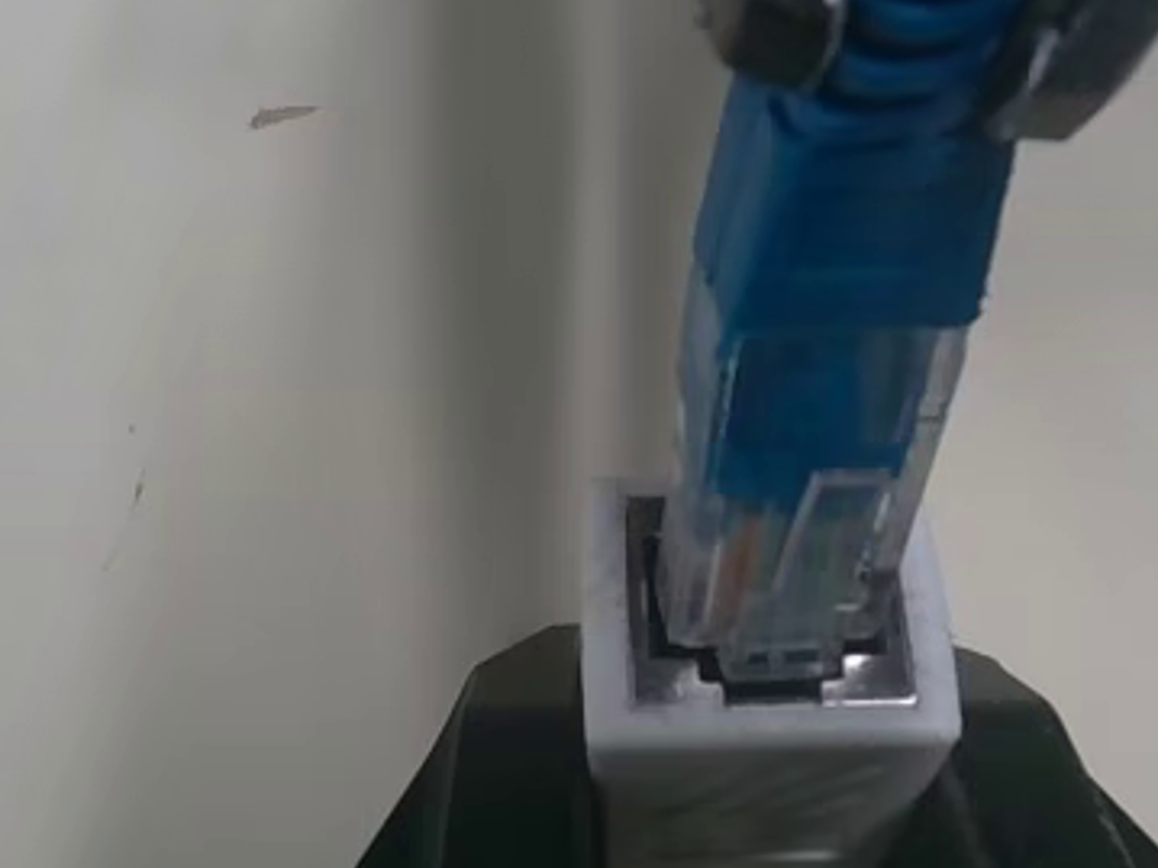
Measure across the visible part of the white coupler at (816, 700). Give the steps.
Real size ≈ 2.1 cm
Opposite edges: (585, 700), (959, 700)
Size in pixels = 959 − 585 = 374 px
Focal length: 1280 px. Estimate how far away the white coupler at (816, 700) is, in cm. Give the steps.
Distance from the camera = focal length × real size / size in pixels = 1280 × 2.1 / 374 = 7.2 cm
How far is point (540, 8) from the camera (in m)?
0.137
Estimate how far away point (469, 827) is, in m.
0.067
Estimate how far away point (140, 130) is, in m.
0.127
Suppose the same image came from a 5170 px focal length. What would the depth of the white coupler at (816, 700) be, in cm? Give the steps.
Distance from the camera = focal length × real size / size in pixels = 5170 × 2.1 / 374 = 29.0 cm
